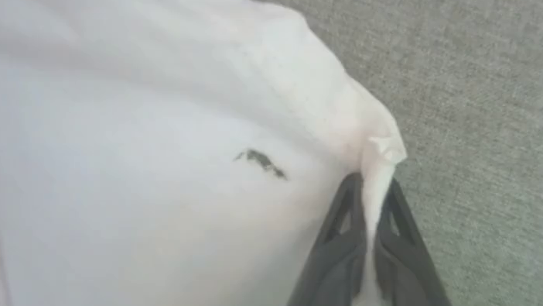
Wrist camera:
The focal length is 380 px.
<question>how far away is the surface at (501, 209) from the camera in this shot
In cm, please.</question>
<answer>9.1</answer>
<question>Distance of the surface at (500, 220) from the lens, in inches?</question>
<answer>3.6</answer>
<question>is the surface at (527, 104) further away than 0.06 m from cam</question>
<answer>yes</answer>
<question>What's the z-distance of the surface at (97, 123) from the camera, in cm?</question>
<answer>10.4</answer>
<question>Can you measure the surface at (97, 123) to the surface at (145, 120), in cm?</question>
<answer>1.1</answer>
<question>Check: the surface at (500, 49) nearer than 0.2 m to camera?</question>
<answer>yes</answer>
